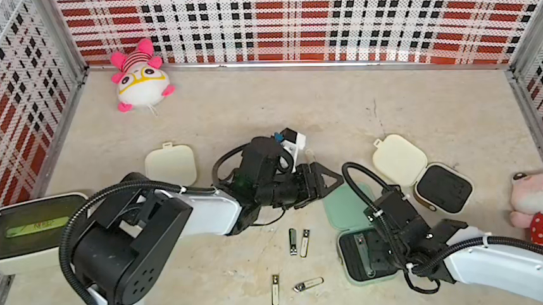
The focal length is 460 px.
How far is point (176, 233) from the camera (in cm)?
53.0
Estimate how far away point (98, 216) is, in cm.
53.1
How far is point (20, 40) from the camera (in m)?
1.021
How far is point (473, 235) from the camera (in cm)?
61.8
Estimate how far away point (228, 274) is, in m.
0.889
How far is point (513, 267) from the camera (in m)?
0.535
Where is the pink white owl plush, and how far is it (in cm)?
(141, 79), 110.4 cm
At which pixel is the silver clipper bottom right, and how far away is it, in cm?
(305, 285), 86.5 cm
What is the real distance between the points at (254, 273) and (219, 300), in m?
0.080
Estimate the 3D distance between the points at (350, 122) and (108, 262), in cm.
72.3
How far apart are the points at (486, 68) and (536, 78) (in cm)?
12.2
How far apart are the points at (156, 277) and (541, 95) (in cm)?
106.2
